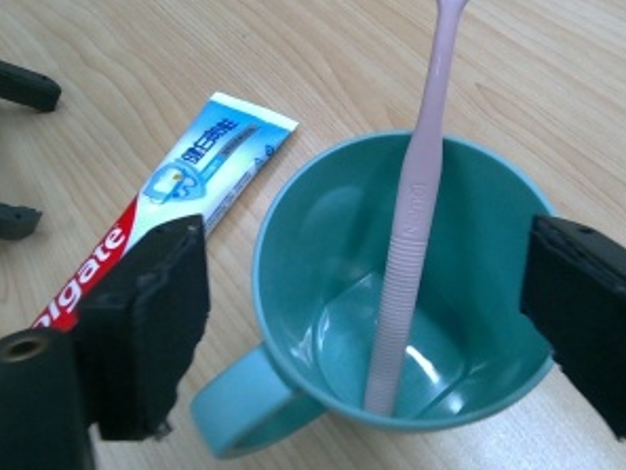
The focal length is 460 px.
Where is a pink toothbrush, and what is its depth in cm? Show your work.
Location: (414, 218)
Edges: (399, 183), (436, 190)
Span in the image = √((436 - 399)² + (190 - 183)²) = 38 px
Actual span ≈ 1.2 cm
Distance from the camera = focal length · actual span / span in the image = 460 · 1.2 / 38 = 14.5 cm
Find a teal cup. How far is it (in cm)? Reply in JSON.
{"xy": [500, 190], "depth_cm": 14.3}
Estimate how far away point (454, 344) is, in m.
0.196
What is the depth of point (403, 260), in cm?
15.2
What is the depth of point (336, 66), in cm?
30.0
